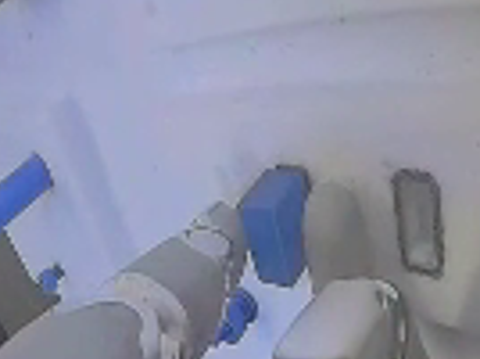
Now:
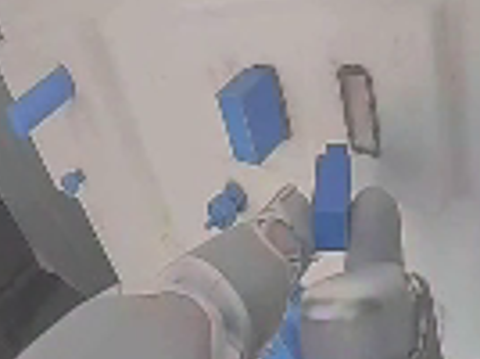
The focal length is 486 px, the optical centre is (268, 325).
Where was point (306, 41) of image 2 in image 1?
[350, 139]
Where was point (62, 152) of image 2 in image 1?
[39, 247]
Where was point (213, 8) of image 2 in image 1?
[223, 95]
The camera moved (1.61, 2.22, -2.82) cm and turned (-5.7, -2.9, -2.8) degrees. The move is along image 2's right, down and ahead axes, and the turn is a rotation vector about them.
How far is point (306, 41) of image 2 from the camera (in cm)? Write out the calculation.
In image 1: (350, 139)
Lens distortion: too large to triangulate
Estimated depth ≈ 13.5 cm
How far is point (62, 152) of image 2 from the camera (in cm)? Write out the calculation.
In image 1: (39, 247)
Lens distortion: too large to triangulate
Estimated depth ≈ 31.3 cm
